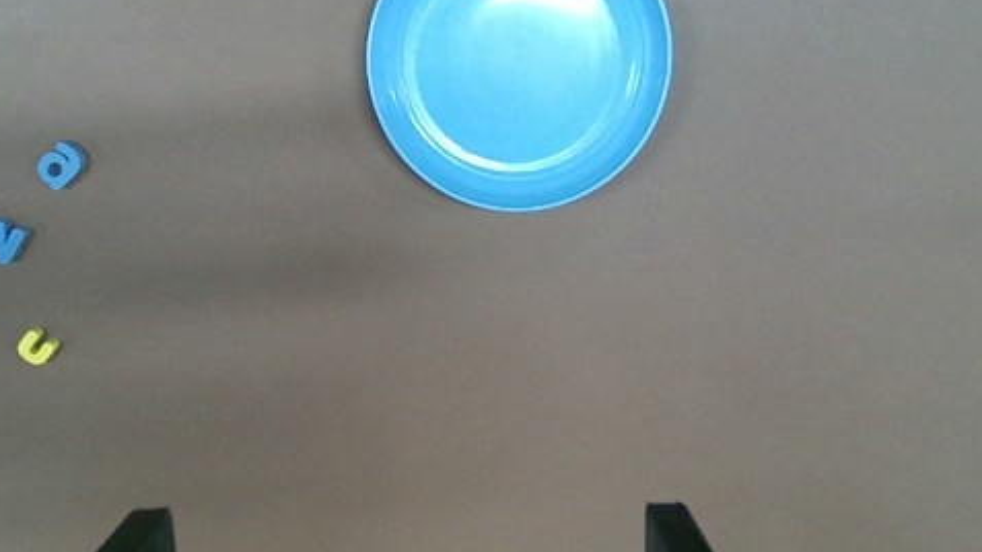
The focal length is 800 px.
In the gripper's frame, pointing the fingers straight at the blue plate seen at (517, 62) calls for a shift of 4.9 centimetres right and 12.5 centimetres up.
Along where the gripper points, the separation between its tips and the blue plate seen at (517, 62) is 38.7 centimetres.
